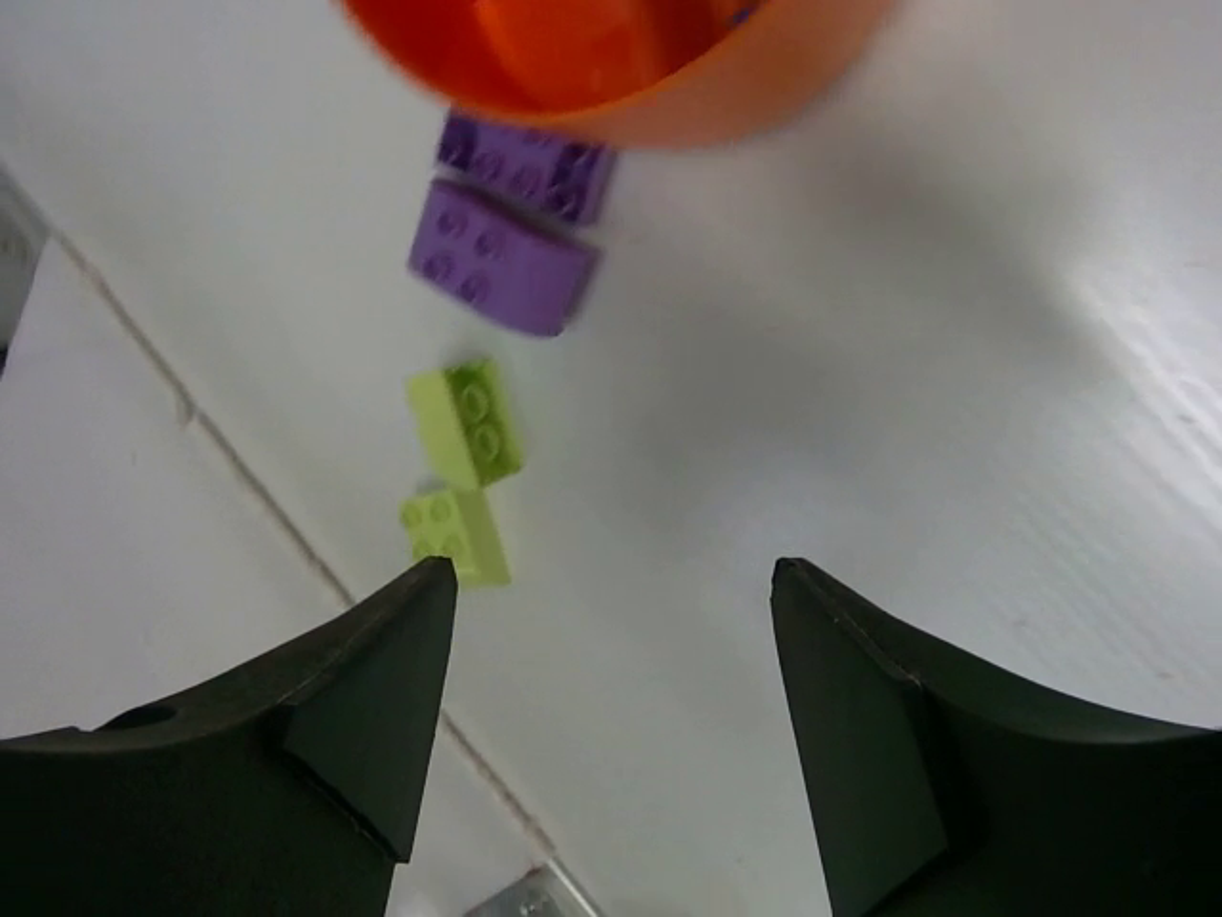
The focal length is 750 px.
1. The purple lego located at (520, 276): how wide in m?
0.031 metres
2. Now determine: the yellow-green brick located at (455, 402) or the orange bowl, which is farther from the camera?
the yellow-green brick
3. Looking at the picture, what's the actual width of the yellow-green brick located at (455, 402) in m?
0.035 metres
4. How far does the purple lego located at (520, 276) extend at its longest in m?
0.059 metres
